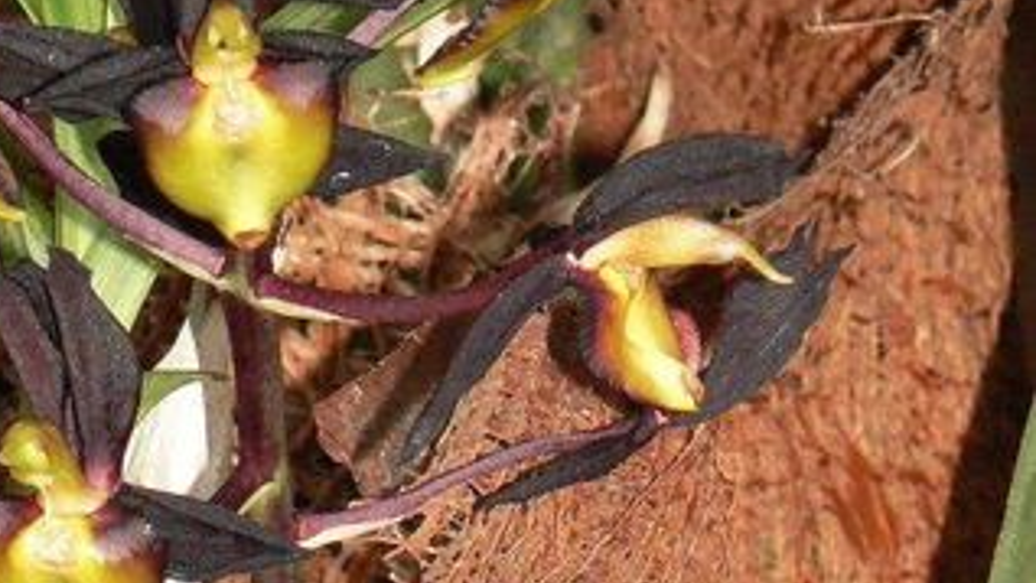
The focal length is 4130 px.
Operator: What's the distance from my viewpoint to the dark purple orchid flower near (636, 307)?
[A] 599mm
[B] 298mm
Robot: [A]
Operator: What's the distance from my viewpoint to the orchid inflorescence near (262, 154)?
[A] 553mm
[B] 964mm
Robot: [A]
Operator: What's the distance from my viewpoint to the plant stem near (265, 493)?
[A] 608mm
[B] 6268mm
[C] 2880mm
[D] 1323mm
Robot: [A]
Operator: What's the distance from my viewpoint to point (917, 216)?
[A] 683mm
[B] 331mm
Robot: [A]
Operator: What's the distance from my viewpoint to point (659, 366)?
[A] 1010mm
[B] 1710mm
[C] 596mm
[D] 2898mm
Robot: [C]
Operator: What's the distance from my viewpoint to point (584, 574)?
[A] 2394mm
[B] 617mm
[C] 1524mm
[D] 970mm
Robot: [B]
